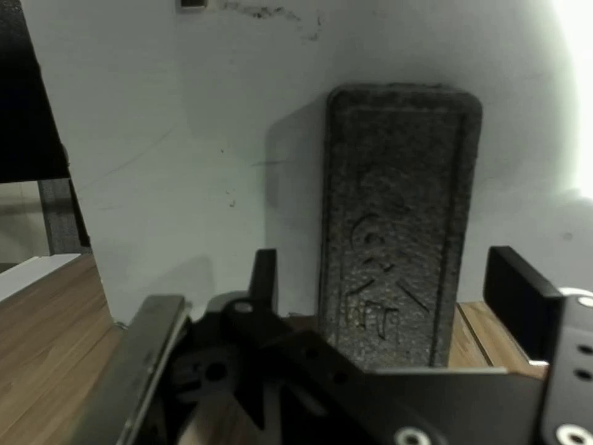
Question: What distance separates point column 51, row 190 from the camera? Reply in plain English.
Answer: 1.217 metres.

Question: If I'm looking through this camera, how far away is the white desk at column 188, row 204? Reply in plain English.
Answer: Looks like 0.196 metres.

Question: At what distance from the camera does the dark block at column 395, row 228 appear? Reply in plain English.
Answer: About 0.174 metres from the camera.

Question: Where along the depth axis is point column 176, row 35, counting from the camera? Reply in plain English.
Answer: Somewhere near 0.177 metres.

Question: Can you tell how far point column 388, row 165 is from the camera? Reply in plain English.
Answer: 0.168 metres.

